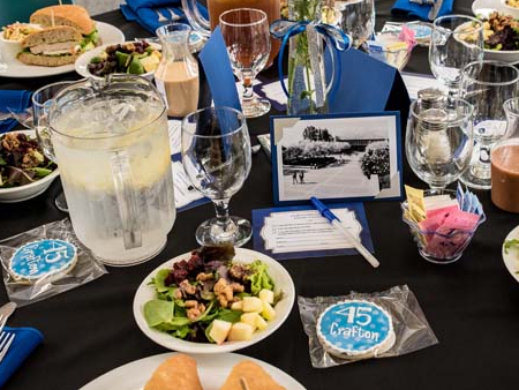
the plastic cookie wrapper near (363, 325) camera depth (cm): 116.9
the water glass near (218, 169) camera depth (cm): 125.1
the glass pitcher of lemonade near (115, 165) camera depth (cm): 115.8
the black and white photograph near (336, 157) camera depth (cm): 136.5
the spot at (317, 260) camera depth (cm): 128.3
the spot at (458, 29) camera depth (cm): 159.5
